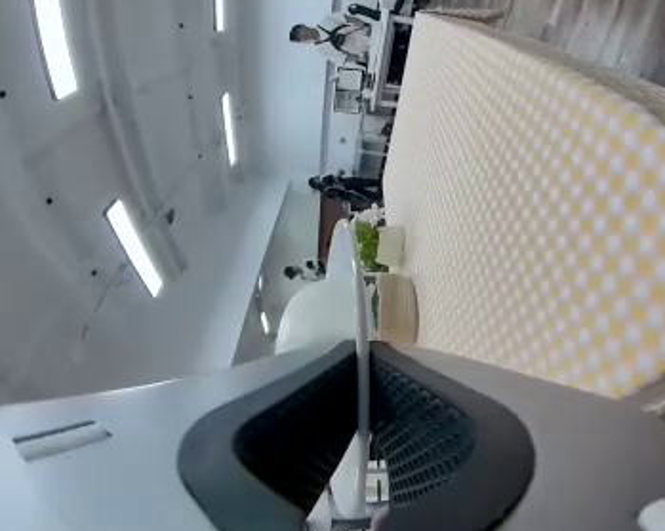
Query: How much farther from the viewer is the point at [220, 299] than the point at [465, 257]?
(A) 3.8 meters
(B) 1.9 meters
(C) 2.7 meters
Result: (A) 3.8 meters
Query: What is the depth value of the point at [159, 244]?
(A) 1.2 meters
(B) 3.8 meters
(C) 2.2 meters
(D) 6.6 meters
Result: (B) 3.8 meters
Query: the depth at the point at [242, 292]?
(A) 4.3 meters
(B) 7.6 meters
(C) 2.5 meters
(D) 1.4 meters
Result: (A) 4.3 meters
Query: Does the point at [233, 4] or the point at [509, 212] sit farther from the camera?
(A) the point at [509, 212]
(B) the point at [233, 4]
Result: (B) the point at [233, 4]
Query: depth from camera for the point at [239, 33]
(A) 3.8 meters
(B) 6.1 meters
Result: (A) 3.8 meters
